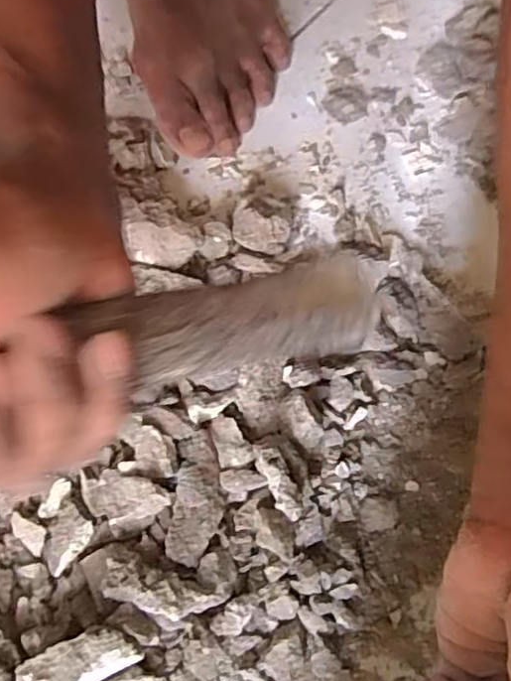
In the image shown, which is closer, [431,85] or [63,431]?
[63,431]

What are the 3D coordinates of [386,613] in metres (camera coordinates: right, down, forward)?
(0.072, 0.151, 0.342)

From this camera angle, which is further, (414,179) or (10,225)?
(414,179)

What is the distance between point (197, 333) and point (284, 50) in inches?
12.40

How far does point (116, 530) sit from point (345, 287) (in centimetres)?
19.0

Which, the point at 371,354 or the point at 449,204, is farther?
the point at 449,204

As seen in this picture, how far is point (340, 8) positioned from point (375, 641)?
16.66 inches

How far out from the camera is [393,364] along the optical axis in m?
0.381

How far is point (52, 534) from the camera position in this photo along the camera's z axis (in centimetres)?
34.8

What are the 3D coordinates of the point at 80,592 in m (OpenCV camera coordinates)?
(-0.094, 0.136, 0.336)

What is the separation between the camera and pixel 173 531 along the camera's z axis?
0.336m

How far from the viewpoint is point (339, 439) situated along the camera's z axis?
368 millimetres

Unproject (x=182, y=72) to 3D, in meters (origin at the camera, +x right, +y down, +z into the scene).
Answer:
(-0.046, -0.167, 0.430)

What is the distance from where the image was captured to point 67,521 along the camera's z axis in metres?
0.343

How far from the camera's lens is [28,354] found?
6.97 inches

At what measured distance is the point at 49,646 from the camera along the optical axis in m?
0.306

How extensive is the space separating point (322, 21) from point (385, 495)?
0.334 meters

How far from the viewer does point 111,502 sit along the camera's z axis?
347 mm

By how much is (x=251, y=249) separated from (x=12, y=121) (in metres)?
0.209

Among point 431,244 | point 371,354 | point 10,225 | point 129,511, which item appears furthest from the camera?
point 431,244

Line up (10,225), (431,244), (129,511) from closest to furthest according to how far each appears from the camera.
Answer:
(10,225)
(129,511)
(431,244)

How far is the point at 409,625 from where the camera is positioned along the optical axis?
1.121 feet

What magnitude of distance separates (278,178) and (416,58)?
0.133 metres
